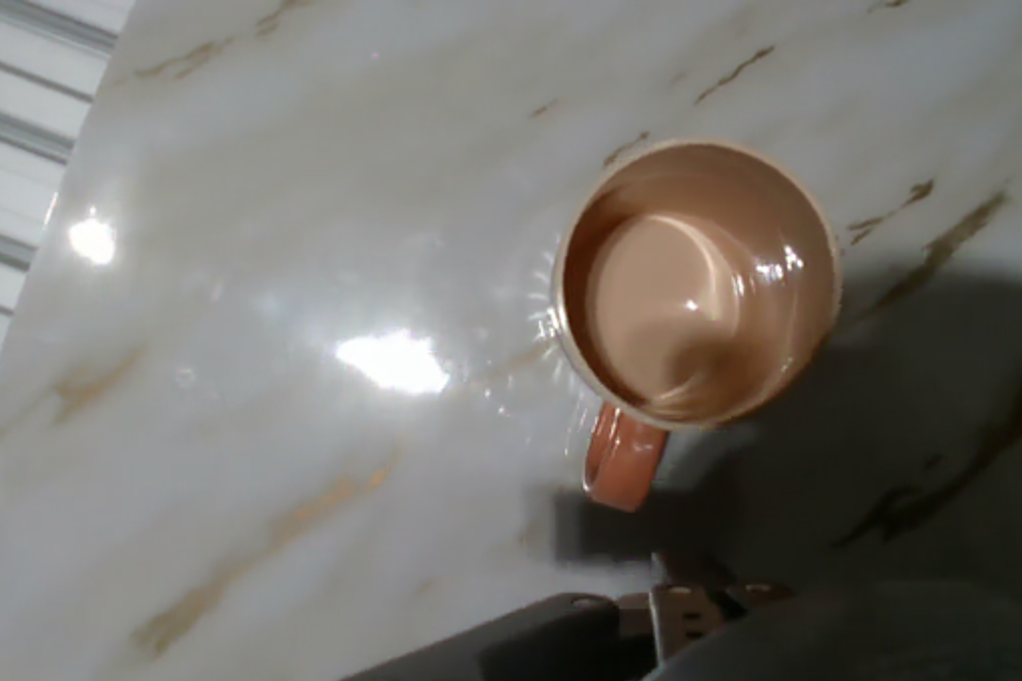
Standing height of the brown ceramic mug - 10 cm
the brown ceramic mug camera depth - 36 cm
